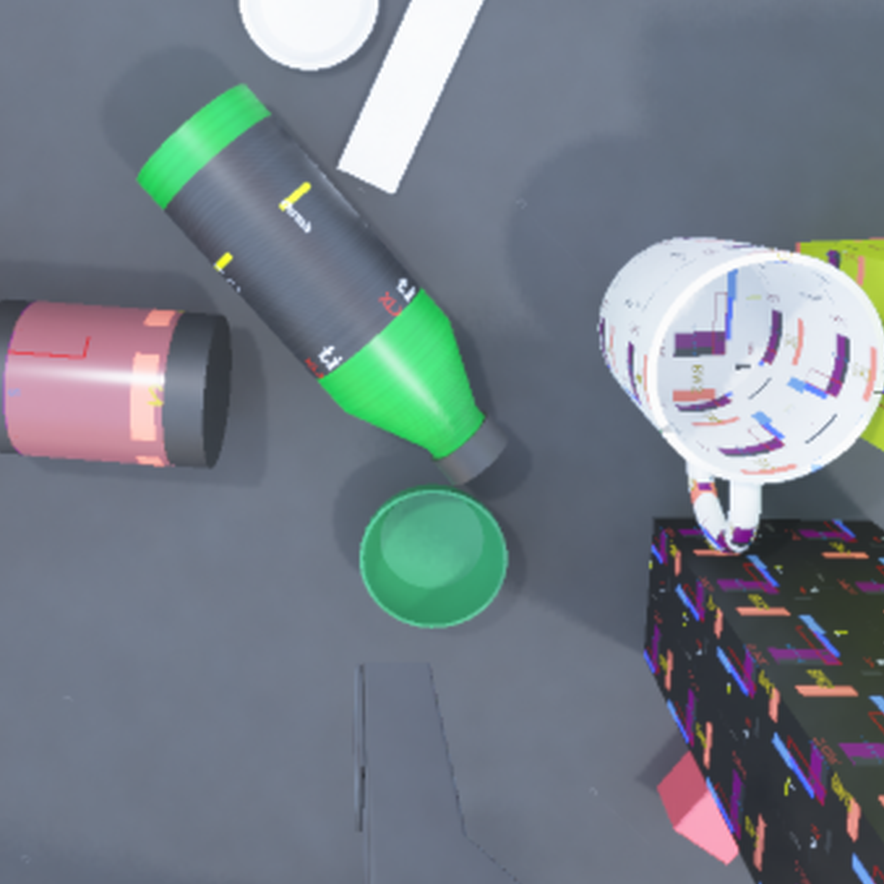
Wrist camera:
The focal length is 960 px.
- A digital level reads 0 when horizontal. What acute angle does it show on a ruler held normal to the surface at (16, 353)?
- 59°
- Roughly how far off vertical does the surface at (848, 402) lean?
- 1°
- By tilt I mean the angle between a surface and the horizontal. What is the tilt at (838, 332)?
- 89°
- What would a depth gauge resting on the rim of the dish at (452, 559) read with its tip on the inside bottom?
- 21 mm
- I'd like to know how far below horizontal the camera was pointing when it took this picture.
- 73°
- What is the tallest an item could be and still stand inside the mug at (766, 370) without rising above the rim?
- 88 mm
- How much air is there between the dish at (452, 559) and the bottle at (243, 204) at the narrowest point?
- 5 mm
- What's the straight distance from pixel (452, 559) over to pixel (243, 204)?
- 183 mm
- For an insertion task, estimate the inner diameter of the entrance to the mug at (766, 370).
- 73 mm
